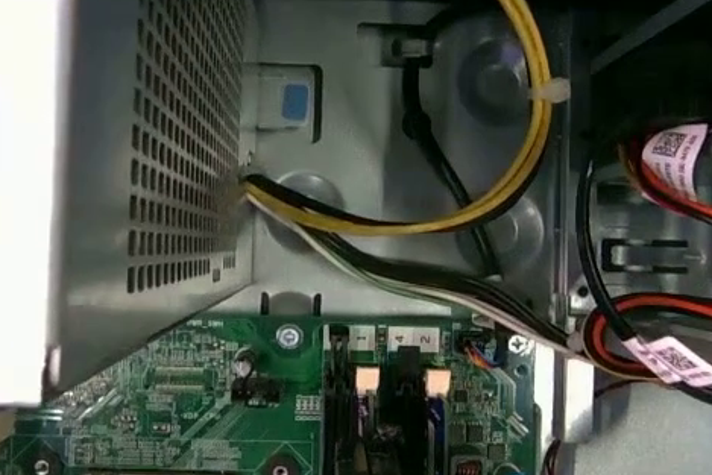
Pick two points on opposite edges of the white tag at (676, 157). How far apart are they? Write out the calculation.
Physical size: about 1.2 cm
Edge pixels: (642, 152), (696, 161)
Size in the image = sqrt((696 - 642)^2 + (161 - 152)^2) = 55 px
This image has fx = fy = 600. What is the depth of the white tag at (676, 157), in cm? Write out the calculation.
Depth = focal length * physical size / size in the image = 600 * 1.2 / 55 = 13.1 cm
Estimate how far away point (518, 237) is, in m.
0.204
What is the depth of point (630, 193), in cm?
20.0
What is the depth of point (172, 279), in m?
0.092
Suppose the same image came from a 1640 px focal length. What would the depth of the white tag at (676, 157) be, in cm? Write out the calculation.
Depth = focal length * physical size / size in the image = 1640 * 1.2 / 55 = 35.8 cm
